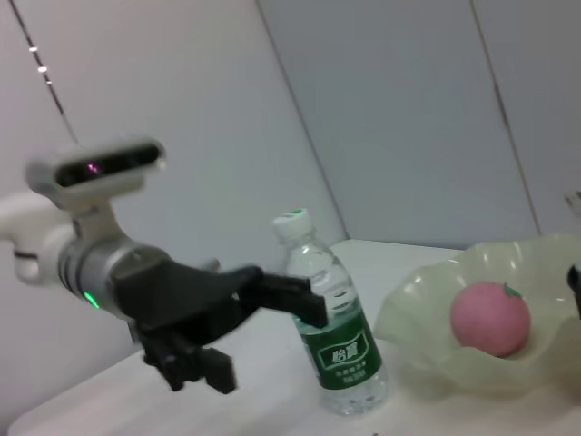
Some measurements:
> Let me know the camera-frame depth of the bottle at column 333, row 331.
44.1 cm
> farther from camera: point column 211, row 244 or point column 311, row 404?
point column 211, row 244
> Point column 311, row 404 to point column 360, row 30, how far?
47.3 cm
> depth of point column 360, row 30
72.0 cm
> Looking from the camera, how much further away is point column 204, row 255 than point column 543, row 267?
36.1 cm
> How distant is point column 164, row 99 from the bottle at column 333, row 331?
53.9 cm
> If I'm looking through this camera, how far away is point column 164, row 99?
84.3 cm
